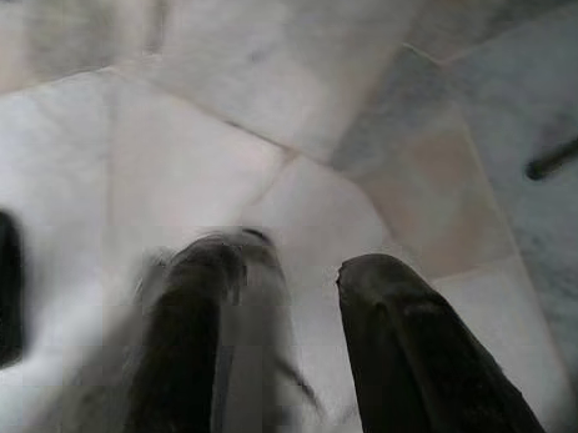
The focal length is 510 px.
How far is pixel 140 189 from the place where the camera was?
617mm

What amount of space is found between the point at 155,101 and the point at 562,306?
1.907ft

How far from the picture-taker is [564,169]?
655 millimetres

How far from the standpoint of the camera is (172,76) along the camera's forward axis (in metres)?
0.616

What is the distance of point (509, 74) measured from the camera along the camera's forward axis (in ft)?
2.111

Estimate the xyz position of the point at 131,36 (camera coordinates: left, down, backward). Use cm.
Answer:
(19.4, -21.9, -61.0)

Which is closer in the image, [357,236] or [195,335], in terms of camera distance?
[195,335]

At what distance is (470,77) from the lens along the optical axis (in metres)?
0.641

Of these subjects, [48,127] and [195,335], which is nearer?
[195,335]

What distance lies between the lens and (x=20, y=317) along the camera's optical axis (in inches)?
23.85

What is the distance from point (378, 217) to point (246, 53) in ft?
0.860

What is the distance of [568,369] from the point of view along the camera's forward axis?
0.669 metres

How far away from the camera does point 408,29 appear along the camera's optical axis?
63.4 centimetres

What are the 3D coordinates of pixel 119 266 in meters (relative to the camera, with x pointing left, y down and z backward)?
(0.216, 0.063, -0.617)

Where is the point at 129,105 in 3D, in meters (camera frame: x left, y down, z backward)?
(0.199, -0.136, -0.613)

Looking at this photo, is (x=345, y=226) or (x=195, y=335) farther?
(x=345, y=226)

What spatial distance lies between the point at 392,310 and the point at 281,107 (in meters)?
0.577

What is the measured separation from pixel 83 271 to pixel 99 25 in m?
0.303

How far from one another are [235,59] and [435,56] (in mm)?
246

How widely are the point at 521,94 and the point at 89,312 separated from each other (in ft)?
1.990

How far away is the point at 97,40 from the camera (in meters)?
0.607
